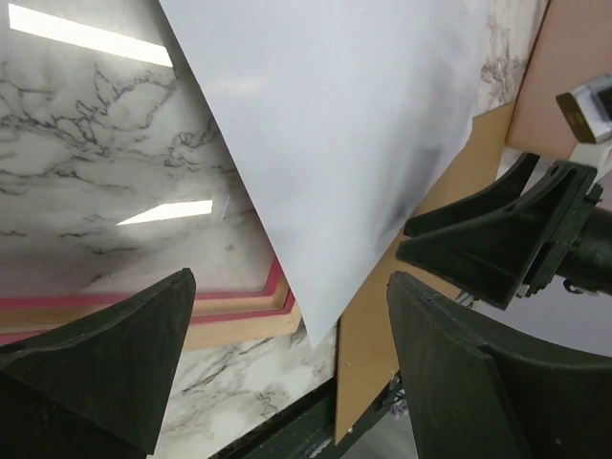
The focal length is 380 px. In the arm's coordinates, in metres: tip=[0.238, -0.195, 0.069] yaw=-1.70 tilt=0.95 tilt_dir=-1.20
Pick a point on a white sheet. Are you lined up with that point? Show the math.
White sheet: pixel (340, 99)
Where the gripper would land if lowered vertically: (205, 239)
Error right in the picture ≈ 0.097 m
Error up in the picture ≈ 0.055 m
Picture right, in the arm's axes = (cos(yaw), sin(yaw)) = (cos(-1.70), sin(-1.70)) = (-0.129, -0.992)
Picture up, in the arm's axes = (-sin(yaw), cos(yaw)) = (0.992, -0.129)
Move = error right × picture right + error up × picture up = 0.097 × (-0.129, -0.992) + 0.055 × (0.992, -0.129) = (0.042, -0.103) m
Target = tip + move = (0.238, -0.195) + (0.042, -0.103) = (0.280, -0.298) m
Length of the move = √(0.042² + (-0.103)²) = 0.111 m
Lined up (within 0.02 m)? 0.111 ≥ 0.02, so no
